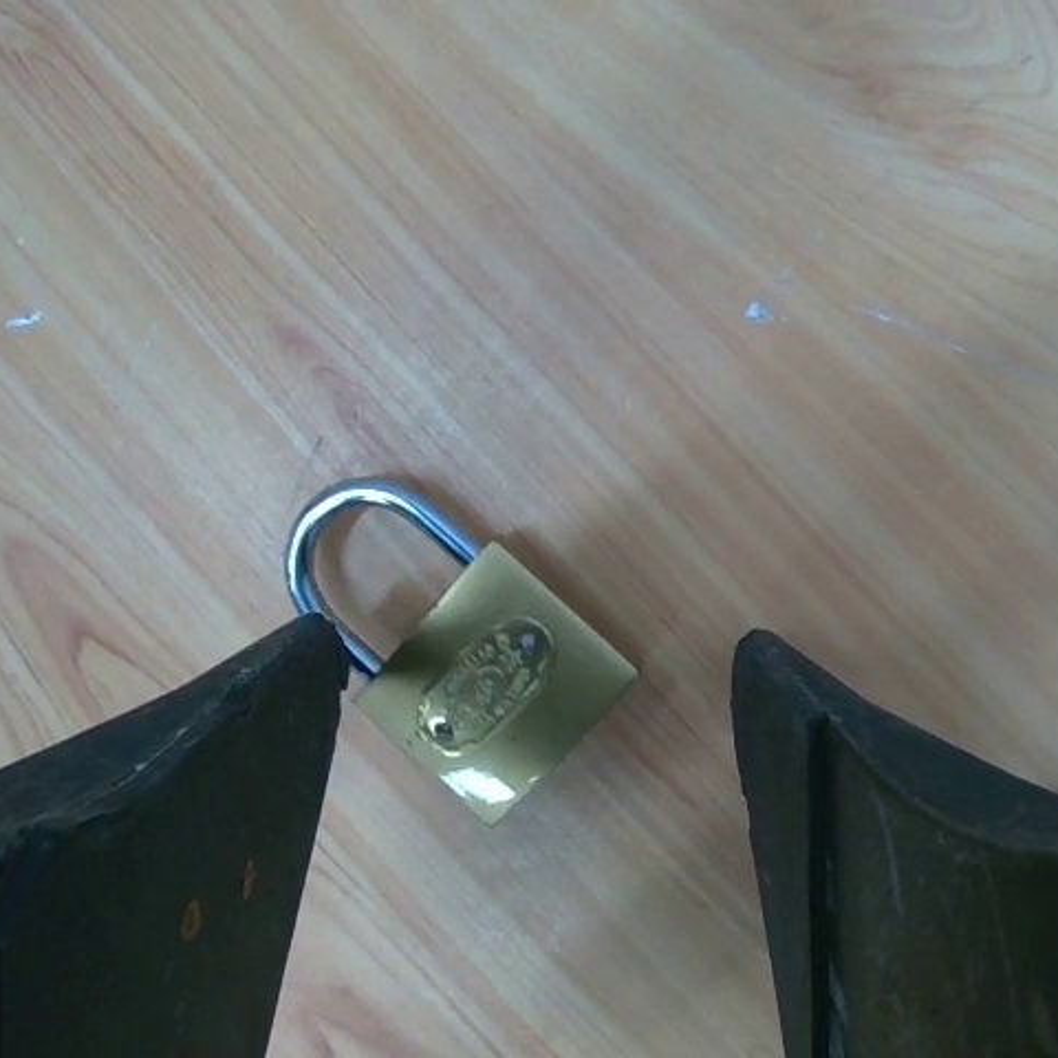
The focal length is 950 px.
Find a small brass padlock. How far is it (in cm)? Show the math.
Location: (505, 677)
Edges: (302, 514), (567, 750)
Size in the image = sqrt((567 - 302)^2 + (750 - 514)^2) = 355 px
Actual size ≈ 5.9 cm
Distance from the camera = focal length * actual size / size in the image = 950 * 5.9 / 355 = 15.8 cm
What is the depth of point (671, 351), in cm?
14.8
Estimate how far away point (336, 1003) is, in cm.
17.4
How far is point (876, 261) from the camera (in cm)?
14.1
